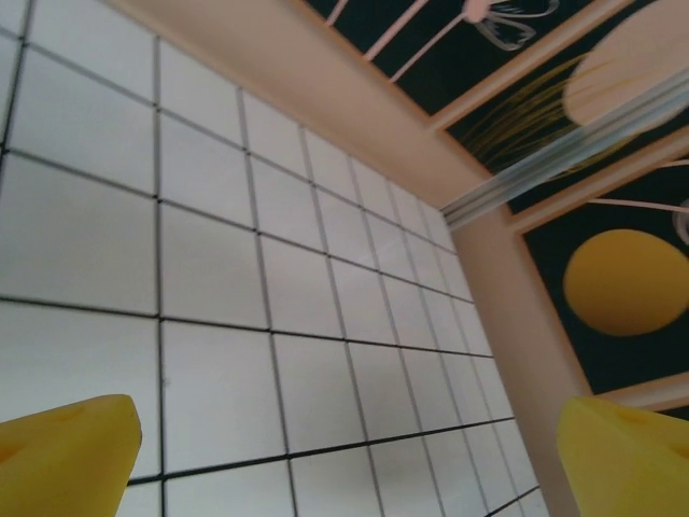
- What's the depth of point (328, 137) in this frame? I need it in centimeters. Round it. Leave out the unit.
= 62
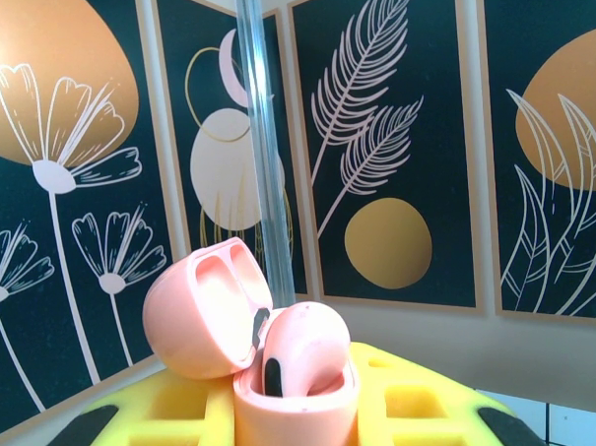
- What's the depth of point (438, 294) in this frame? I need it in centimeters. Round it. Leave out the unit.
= 72
